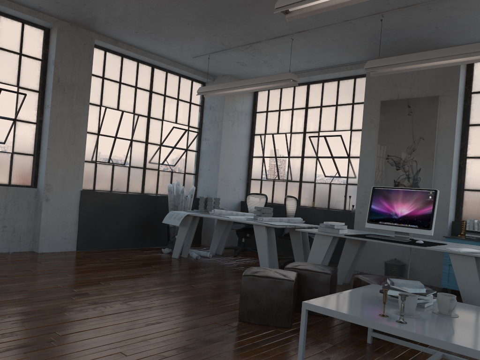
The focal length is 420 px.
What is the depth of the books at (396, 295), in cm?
268.1
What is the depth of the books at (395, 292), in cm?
267.9
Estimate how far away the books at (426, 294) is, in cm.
267.1
